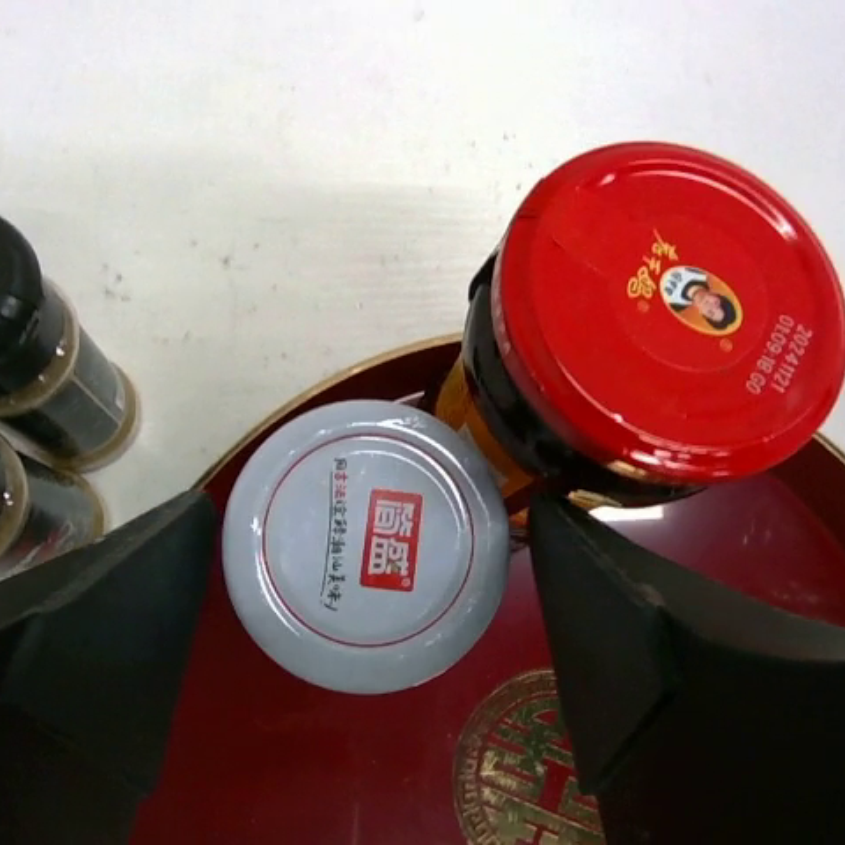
> how much do we shift the wrist sideways to center the fingers on the red-capped jar located at column 668, row 308
In cm, please. Digits only. Use signs: + is right.
+5
> How far from the tips of my gripper is the grey-lidded jar located at column 365, row 543, in cm? Digits only.
1
> Estimate the distance between the camera and the red-capped jar located at column 668, row 308. In cm, please. Digits only.
12
